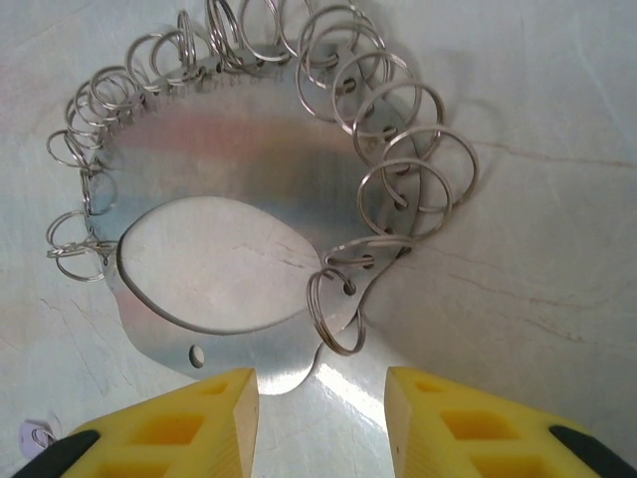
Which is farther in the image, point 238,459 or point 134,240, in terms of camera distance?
point 134,240

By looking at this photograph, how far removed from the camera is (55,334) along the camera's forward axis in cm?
22.7

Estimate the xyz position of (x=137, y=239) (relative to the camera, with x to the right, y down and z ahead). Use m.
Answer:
(-0.079, 0.000, 0.175)

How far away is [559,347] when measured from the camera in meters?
0.084

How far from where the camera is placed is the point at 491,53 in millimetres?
90

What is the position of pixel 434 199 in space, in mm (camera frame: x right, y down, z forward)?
(30, -10, 99)

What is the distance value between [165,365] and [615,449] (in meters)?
0.151

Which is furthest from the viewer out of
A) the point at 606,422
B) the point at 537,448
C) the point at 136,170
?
the point at 136,170

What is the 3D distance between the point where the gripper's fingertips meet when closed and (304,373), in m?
0.031

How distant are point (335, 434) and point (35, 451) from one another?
235mm

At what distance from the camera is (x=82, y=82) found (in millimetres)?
202

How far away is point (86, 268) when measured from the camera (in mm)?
204

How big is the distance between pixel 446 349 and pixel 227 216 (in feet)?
0.282

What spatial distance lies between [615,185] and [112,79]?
0.659 feet

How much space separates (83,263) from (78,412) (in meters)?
0.083

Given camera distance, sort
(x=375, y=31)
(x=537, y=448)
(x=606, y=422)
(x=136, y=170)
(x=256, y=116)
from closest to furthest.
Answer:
(x=537, y=448), (x=606, y=422), (x=375, y=31), (x=256, y=116), (x=136, y=170)

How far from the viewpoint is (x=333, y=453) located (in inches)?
4.62

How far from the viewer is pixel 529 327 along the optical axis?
87 millimetres

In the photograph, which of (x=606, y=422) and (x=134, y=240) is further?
(x=134, y=240)

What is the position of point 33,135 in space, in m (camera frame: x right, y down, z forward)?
(-0.173, -0.064, 0.239)

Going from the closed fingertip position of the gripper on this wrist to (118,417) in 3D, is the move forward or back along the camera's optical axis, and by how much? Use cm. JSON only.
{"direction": "back", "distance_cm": 2.4}

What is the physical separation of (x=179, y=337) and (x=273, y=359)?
0.050 metres

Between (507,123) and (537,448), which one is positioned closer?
(537,448)

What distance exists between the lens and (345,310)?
11.4cm

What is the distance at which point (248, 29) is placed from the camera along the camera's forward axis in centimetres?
13.4

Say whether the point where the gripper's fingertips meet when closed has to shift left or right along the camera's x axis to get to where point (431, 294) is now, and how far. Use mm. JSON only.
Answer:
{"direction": "right", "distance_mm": 28}

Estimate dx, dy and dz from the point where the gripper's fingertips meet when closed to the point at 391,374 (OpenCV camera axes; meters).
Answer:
(0.016, -0.006, -0.007)
